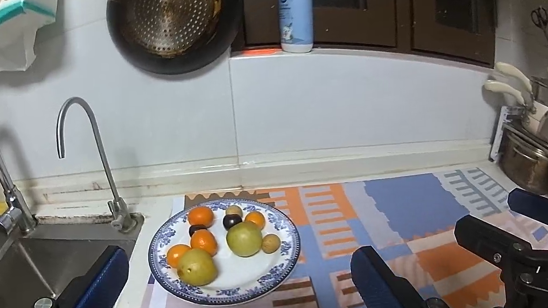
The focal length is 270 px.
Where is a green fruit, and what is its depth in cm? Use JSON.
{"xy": [243, 238], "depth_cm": 35.2}
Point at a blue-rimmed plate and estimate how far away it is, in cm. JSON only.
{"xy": [243, 280], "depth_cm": 33.1}
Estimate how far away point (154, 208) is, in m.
0.499
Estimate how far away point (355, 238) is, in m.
0.382
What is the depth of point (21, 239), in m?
0.446
